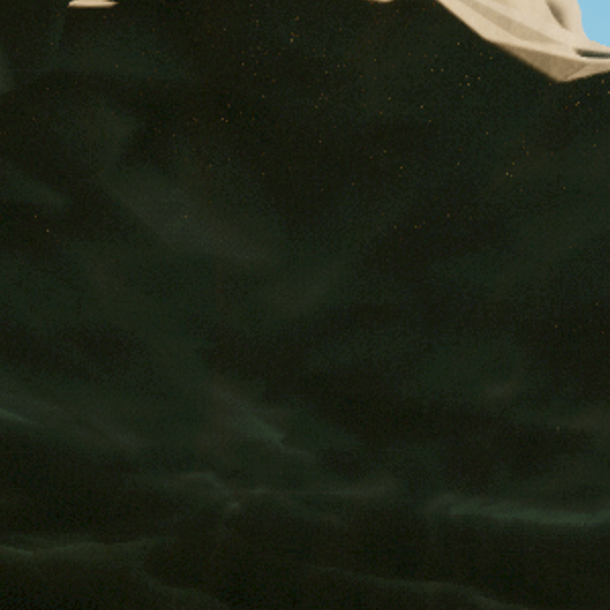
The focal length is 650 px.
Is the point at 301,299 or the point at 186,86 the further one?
the point at 301,299

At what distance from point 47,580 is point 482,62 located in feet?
43.6

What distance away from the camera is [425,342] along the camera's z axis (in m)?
6.46

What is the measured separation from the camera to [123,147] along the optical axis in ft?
15.7

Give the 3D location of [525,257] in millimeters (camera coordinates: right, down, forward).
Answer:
(1978, -433, 6010)

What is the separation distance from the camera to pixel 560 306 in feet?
21.1

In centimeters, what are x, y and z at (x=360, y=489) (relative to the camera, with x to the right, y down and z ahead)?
(69, 234, 836)

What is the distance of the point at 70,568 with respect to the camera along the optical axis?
43.2 feet

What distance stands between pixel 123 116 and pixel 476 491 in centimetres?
617

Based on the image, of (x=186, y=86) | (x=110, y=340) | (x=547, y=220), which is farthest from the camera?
(x=110, y=340)

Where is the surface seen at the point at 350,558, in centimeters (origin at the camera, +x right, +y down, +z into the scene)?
(62, 356, 922)

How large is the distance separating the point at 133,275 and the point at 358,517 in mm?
4806

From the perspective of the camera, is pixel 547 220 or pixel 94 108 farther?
pixel 547 220

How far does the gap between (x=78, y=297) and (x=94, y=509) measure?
4.66 m

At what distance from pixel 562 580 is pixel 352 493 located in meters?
3.01

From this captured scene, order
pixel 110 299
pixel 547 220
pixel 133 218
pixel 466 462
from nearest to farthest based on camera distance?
pixel 133 218
pixel 547 220
pixel 110 299
pixel 466 462

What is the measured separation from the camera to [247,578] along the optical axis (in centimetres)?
1072

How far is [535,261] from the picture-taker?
6.09 meters

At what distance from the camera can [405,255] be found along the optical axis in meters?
5.68

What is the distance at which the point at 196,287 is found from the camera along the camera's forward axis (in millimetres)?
5954

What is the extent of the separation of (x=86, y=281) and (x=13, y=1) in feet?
8.07

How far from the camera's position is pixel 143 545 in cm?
1166
